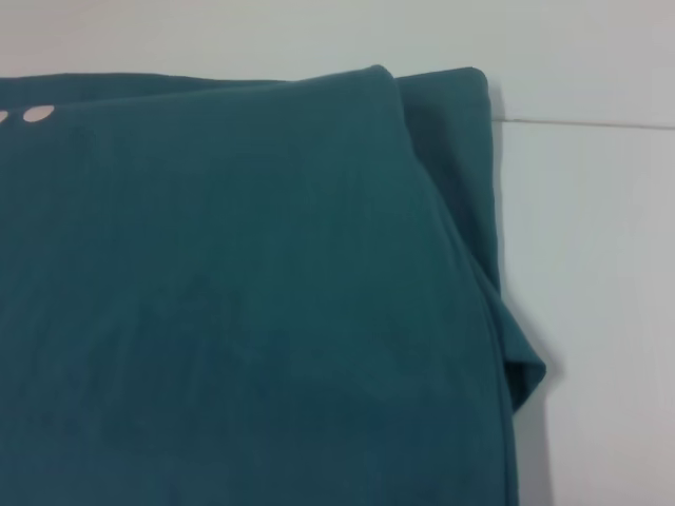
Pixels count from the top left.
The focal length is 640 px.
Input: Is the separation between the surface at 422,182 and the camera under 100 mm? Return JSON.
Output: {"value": false}
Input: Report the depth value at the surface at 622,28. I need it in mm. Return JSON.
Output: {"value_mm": 322}
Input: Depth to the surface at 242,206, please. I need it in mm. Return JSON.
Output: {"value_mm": 272}
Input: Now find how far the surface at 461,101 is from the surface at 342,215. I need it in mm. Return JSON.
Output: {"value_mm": 83}
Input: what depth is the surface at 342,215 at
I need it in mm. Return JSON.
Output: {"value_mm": 266}
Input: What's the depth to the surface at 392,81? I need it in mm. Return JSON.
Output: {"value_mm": 300}
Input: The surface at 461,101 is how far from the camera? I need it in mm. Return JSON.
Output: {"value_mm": 296}
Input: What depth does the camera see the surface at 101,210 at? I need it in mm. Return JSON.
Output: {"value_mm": 276}
